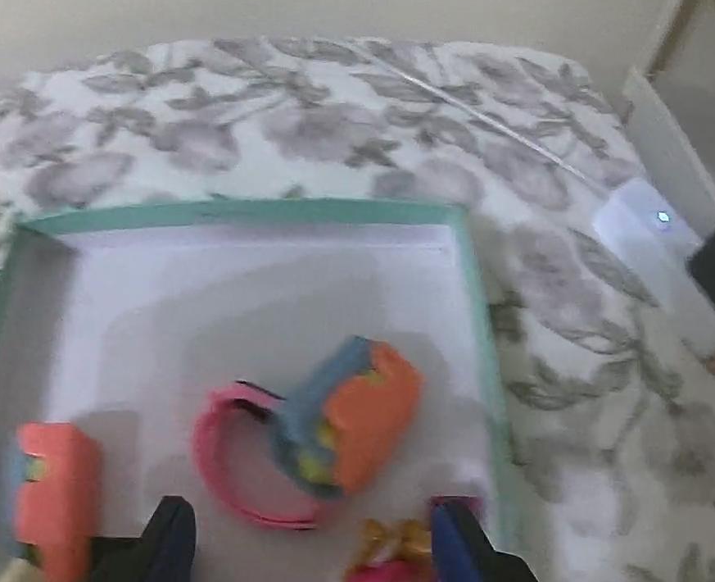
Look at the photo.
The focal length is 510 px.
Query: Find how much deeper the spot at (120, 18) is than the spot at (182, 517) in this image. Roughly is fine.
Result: approx. 25 cm
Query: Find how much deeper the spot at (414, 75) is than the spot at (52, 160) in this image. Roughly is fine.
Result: approx. 7 cm
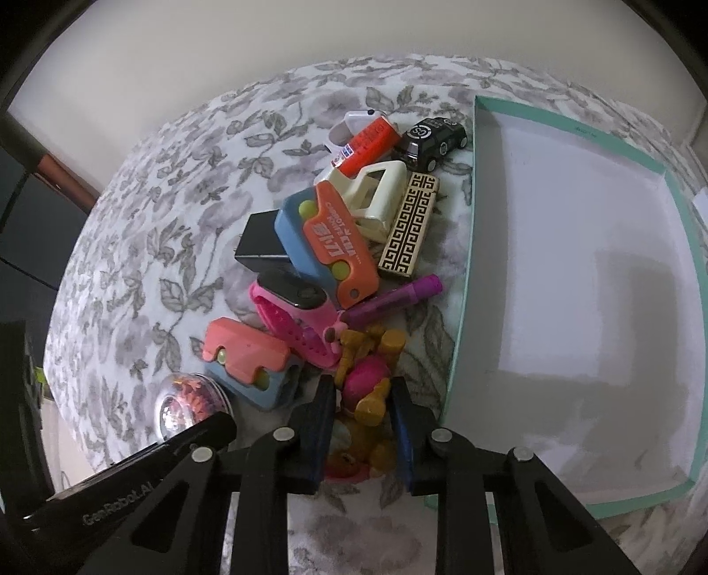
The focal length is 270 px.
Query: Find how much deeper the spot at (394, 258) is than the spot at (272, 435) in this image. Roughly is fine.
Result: approx. 8 cm
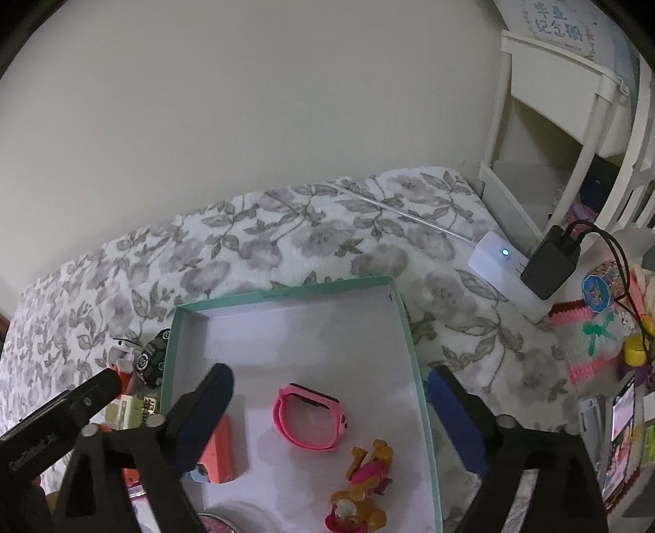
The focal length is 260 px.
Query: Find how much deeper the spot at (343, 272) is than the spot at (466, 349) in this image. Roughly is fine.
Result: approx. 7 cm
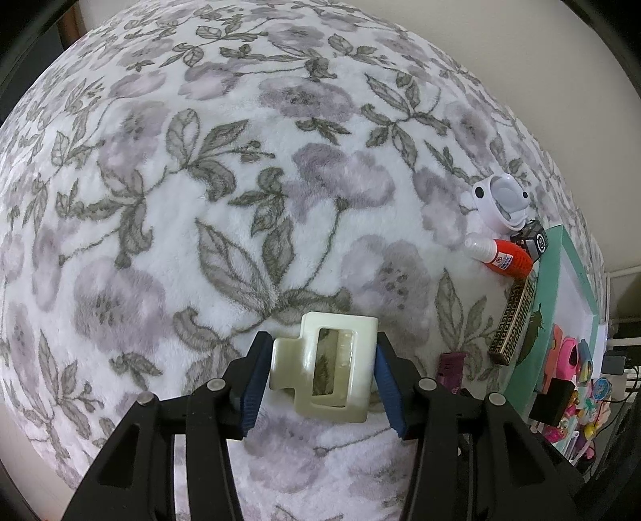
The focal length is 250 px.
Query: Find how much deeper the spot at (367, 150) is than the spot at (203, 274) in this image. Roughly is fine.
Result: approx. 3 cm
